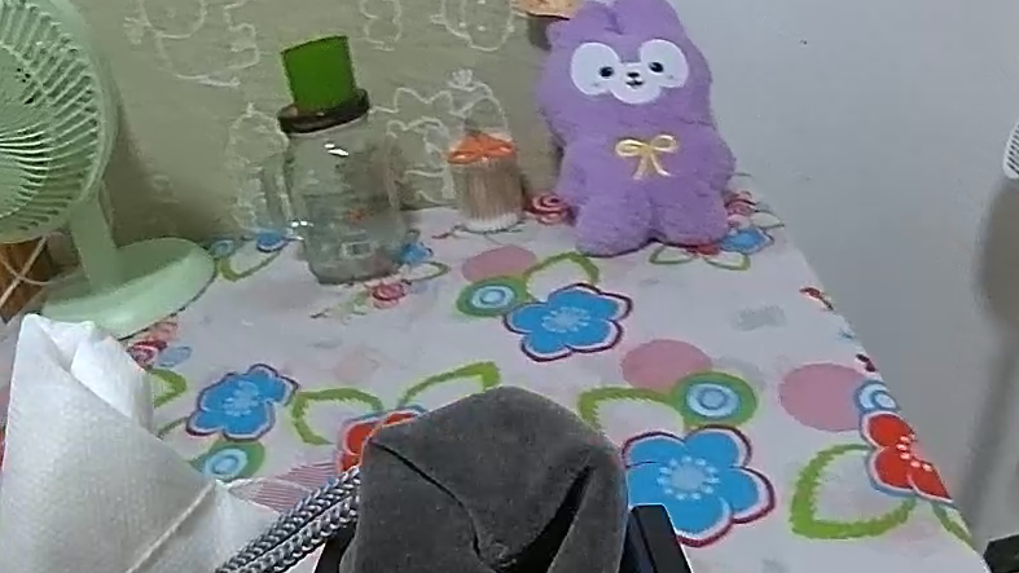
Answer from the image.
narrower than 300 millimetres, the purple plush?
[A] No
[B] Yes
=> [B]
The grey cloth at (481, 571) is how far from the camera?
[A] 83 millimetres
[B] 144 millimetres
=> [A]
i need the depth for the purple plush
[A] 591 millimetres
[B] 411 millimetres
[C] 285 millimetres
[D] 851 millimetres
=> [A]
